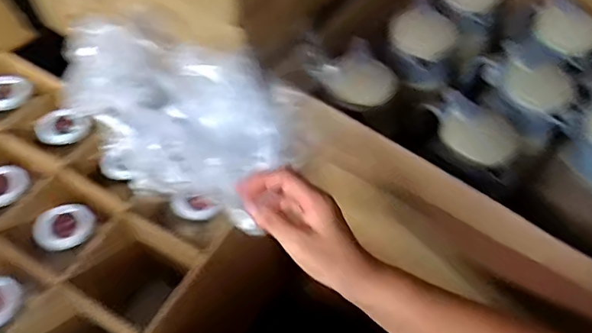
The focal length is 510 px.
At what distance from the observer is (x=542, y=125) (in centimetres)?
67.8

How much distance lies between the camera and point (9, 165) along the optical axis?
0.667m

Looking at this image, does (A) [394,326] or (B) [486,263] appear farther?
(B) [486,263]

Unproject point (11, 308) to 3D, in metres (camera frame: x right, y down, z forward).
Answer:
(-0.307, 0.153, 0.568)

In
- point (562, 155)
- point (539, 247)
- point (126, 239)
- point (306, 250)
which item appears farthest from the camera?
point (562, 155)

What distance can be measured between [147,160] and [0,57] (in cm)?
31.2

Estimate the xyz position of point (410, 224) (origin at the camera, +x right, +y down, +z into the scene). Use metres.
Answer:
(0.132, 0.067, 0.592)

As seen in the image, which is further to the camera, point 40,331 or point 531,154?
point 531,154

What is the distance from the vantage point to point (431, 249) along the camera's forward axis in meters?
0.590

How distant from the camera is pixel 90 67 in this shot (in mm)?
608

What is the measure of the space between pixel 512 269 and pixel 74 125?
1.900 feet

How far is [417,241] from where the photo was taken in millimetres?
596

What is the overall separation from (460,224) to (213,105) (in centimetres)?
31.9

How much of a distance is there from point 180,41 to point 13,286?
334 mm

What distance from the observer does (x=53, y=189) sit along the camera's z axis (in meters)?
0.637

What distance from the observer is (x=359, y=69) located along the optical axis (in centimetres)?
64.6

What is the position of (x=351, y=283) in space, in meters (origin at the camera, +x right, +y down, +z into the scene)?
(0.047, 0.099, 0.436)

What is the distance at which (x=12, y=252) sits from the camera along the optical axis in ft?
1.956

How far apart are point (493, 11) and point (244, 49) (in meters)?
0.456

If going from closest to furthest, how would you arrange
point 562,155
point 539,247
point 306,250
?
point 306,250 < point 539,247 < point 562,155

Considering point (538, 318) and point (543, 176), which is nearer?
point (538, 318)

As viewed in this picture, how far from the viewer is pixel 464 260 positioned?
57.0 cm

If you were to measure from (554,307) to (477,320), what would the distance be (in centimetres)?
16.8
